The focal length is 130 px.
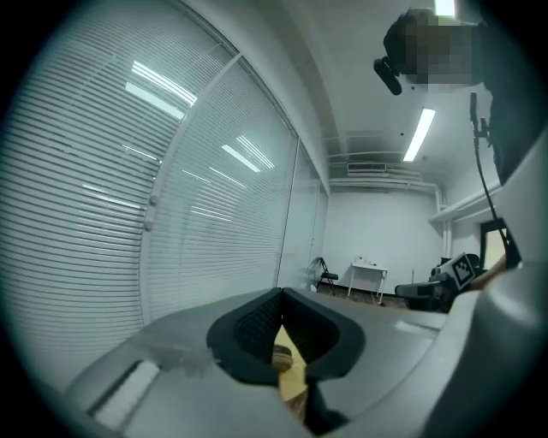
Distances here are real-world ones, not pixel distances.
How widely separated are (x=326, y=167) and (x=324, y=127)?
95.5 cm

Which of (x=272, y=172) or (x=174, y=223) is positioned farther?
(x=272, y=172)

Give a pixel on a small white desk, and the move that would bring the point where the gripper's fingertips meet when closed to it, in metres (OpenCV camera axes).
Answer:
[370, 266], offset (2.245, 1.062, 2.542)

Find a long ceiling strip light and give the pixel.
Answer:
(419,134)

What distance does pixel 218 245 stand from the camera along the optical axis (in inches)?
28.25

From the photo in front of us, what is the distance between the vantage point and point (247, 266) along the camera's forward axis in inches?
37.01

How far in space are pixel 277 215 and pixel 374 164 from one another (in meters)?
2.815

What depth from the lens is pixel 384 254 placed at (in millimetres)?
2721

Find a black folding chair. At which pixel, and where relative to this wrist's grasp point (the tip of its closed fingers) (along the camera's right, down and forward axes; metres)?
(327,275), offset (1.182, 1.264, 2.720)

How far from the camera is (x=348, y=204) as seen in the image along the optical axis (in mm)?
3322

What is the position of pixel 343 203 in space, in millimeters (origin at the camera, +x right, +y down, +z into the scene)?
(1861, -492, 3385)

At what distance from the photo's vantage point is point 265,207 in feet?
3.536

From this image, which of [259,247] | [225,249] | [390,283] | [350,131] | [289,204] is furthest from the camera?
[390,283]

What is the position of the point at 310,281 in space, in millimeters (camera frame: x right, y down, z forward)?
(698, 1284, 2555)

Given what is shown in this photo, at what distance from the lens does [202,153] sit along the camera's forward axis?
1.893 feet

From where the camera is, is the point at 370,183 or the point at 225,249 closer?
the point at 225,249

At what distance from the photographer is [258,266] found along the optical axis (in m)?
1.047

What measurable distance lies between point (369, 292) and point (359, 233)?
1.588m

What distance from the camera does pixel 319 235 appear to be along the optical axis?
287.2cm

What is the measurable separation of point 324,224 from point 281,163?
249.5 cm
